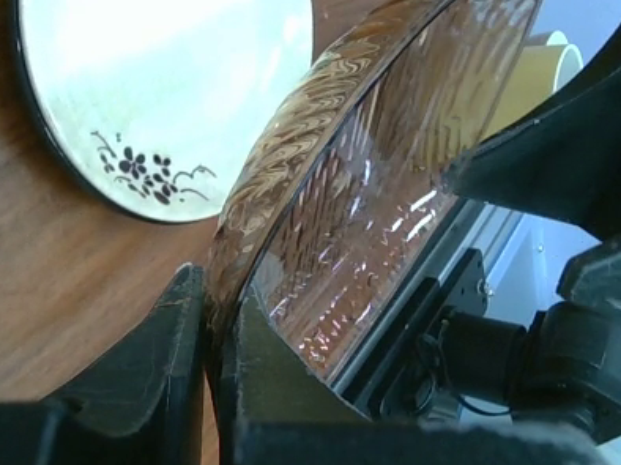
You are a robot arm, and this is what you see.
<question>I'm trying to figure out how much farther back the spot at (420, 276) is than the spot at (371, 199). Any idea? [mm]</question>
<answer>The spot at (420, 276) sits 309 millimetres further back.</answer>
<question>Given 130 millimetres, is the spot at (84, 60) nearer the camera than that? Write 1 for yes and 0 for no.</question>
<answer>0</answer>
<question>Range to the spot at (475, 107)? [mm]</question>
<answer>Close to 202 millimetres.</answer>
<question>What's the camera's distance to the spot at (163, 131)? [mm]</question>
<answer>Depth: 243 millimetres.</answer>
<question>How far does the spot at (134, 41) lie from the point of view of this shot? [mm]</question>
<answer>About 224 millimetres.</answer>
